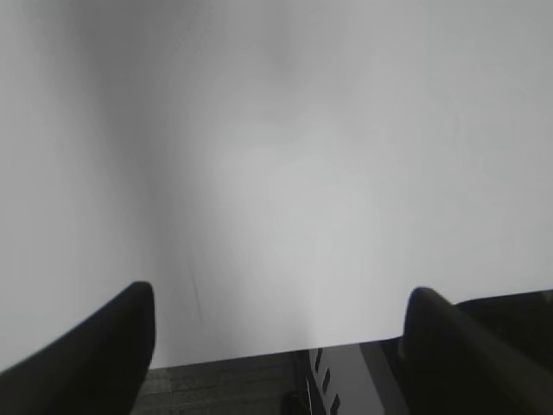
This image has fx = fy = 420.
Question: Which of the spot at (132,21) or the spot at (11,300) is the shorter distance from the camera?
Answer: the spot at (132,21)

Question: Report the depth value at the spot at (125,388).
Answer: 9.8cm

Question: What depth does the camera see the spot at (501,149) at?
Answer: 26.5cm

